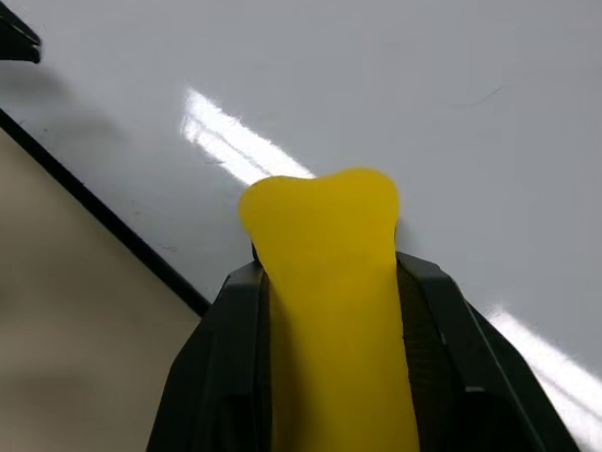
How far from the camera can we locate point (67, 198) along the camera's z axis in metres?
0.124

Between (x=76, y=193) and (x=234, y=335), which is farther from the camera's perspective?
(x=76, y=193)

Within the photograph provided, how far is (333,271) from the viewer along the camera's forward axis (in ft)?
0.299

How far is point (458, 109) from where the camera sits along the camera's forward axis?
0.126 metres

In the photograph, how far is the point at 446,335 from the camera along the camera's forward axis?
6.8cm

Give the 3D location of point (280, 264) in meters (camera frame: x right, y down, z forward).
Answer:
(-0.004, 0.008, 0.093)

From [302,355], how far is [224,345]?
0.075ft

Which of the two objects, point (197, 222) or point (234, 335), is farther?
point (197, 222)

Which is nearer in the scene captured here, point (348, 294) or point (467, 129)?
point (348, 294)

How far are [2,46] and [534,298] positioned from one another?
151mm

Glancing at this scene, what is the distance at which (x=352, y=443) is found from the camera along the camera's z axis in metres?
0.080

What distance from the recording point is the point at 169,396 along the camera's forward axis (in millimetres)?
62

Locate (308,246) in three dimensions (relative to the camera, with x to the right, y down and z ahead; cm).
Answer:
(0.2, 0.5, 9.4)

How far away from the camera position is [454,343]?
66 mm

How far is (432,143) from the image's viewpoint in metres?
0.124

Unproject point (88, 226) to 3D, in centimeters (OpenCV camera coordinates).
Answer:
(-6.0, 0.0, 12.0)

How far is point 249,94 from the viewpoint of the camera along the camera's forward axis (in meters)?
0.133

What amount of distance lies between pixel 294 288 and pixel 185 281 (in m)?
0.036

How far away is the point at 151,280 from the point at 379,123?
78mm

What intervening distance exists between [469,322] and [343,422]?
0.031 metres

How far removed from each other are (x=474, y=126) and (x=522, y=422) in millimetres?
88
